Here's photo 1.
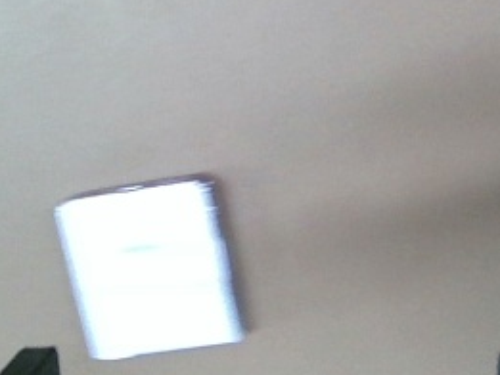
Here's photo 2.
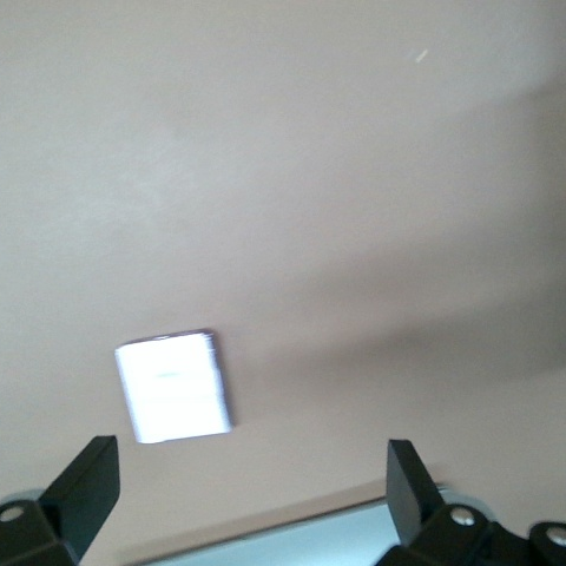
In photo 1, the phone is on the left.
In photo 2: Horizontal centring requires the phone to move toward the right.
